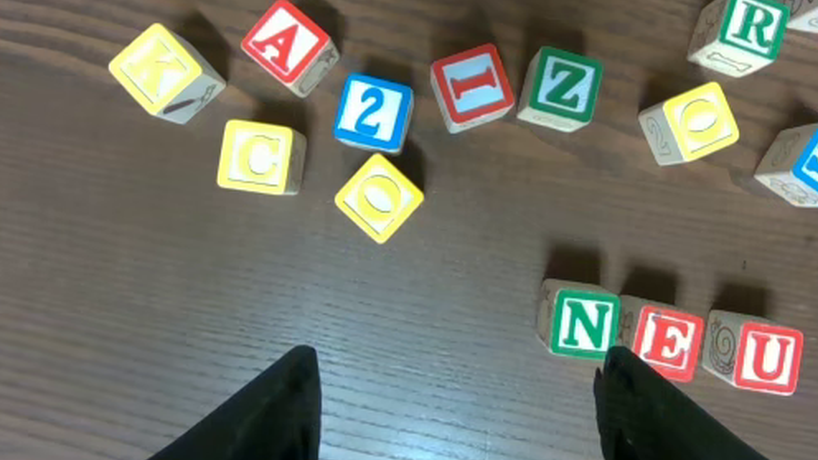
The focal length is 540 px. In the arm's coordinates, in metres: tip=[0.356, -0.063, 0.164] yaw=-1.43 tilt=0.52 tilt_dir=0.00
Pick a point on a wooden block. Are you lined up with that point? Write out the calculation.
Wooden block: at (287, 42)
Going straight down, the gripper lands at: (424, 275)
Error right in the picture: about -0.063 m
Error up in the picture: about 0.106 m
Picture right, in the arm's axes = (cos(yaw), sin(yaw)) = (cos(-1.43), sin(-1.43)) = (0.140, -0.990)
Picture up, in the arm's axes = (-sin(yaw), cos(yaw)) = (0.990, 0.140)
Move = error right * picture right + error up * picture up = -0.063 * (0.140, -0.990) + 0.106 * (0.990, 0.140) = (0.096, 0.077) m
Target = tip + move = (0.356, -0.063) + (0.096, 0.077) = (0.452, 0.014) m
Distance to move = sqrt(0.096^2 + 0.077^2) = 0.123 m
Lined up (within 0.02 m)? 0.123 >= 0.02, so no
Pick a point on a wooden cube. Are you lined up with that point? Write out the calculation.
Wooden cube: at (738, 38)
Going straight down, the gripper lands at: (424, 275)
Error right in the picture: about 0.143 m
Error up in the picture: about 0.114 m
Picture right, in the arm's axes = (cos(yaw), sin(yaw)) = (cos(-1.43), sin(-1.43)) = (0.140, -0.990)
Picture up, in the arm's axes = (-sin(yaw), cos(yaw)) = (0.990, 0.140)
Move = error right * picture right + error up * picture up = 0.143 * (0.140, -0.990) + 0.114 * (0.990, 0.140) = (0.133, -0.126) m
Target = tip + move = (0.356, -0.063) + (0.133, -0.126) = (0.489, -0.189) m
Distance to move = sqrt(0.133^2 + (-0.126)^2) = 0.183 m
Lined up (within 0.02 m)? 0.183 >= 0.02, so no
